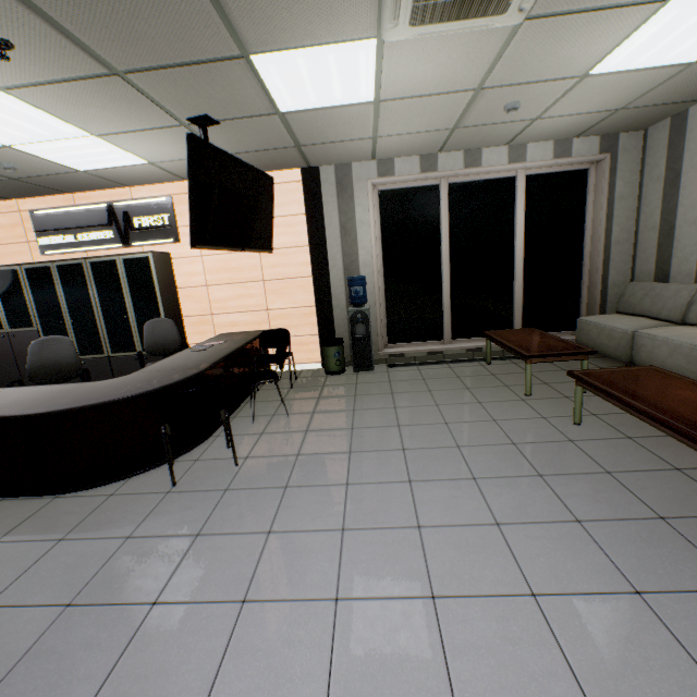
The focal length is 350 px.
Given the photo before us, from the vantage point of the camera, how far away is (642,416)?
8.39ft

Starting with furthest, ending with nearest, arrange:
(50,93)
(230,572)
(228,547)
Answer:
(50,93) → (228,547) → (230,572)

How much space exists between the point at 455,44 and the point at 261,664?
4101 millimetres

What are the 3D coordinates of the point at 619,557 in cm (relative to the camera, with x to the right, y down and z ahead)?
(150, 116, 193)

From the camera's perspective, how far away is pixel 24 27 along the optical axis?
214 centimetres

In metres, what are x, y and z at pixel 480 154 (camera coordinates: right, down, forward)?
(2.03, -2.99, 5.35)

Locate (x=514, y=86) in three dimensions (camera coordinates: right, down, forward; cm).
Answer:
(164, -259, 344)

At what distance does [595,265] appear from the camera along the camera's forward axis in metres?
5.63

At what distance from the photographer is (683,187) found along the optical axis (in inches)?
181

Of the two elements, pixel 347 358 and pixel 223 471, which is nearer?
pixel 223 471

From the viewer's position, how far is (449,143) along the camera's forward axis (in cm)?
494

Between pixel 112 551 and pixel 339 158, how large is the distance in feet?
17.2

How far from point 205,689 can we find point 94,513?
1.86m

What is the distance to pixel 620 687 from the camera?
136 centimetres

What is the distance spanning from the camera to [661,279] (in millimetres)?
5035

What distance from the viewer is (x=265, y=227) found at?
4.05 metres

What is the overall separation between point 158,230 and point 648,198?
7.64m

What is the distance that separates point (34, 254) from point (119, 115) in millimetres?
4305

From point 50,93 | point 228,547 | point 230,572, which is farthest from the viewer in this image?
point 50,93

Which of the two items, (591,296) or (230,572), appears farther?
(591,296)

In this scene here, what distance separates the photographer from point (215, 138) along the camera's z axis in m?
4.06

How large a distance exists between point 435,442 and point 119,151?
16.2ft

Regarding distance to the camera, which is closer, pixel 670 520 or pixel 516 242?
pixel 670 520
